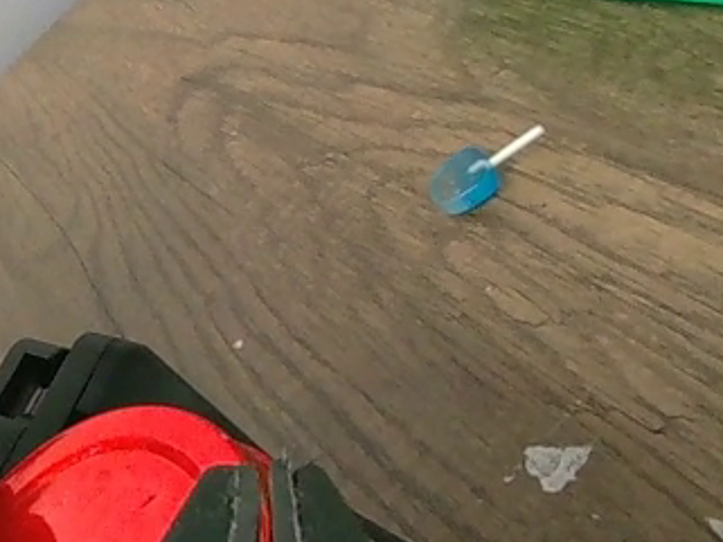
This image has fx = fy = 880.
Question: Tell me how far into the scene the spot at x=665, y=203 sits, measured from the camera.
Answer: Close to 25.6 centimetres.

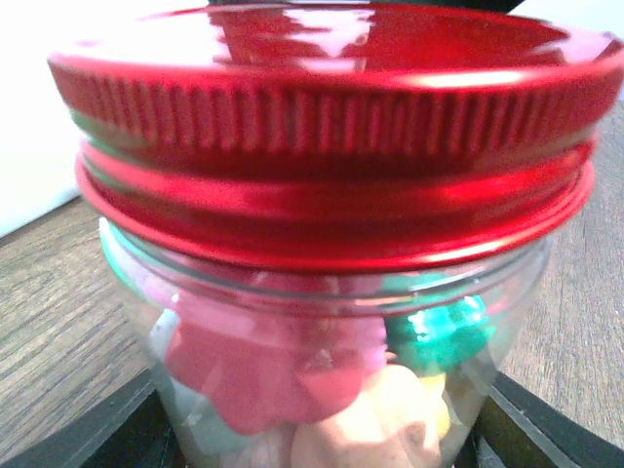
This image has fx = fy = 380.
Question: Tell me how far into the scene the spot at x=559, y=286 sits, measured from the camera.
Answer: Close to 17.7 centimetres.

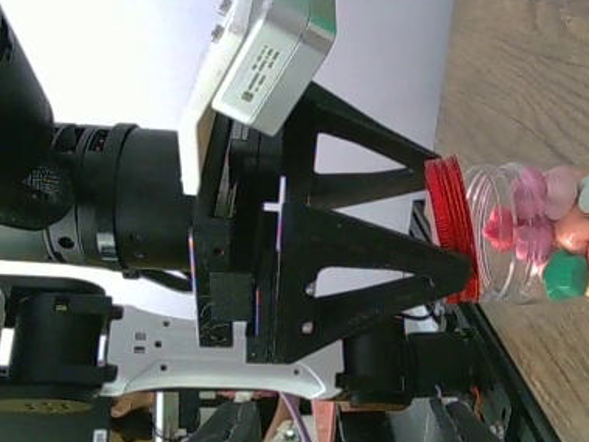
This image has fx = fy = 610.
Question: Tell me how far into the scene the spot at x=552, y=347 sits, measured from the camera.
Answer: Close to 43.5 centimetres.

